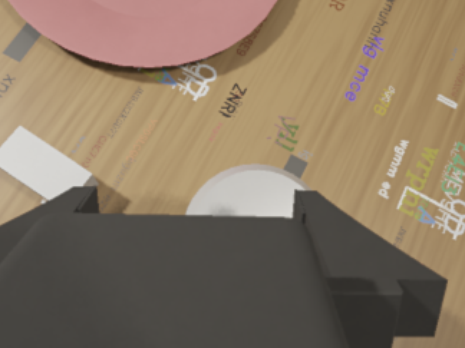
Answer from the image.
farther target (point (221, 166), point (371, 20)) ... Point (371, 20).
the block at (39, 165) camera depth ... 28 cm.
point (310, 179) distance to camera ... 33 cm.
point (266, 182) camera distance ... 20 cm.
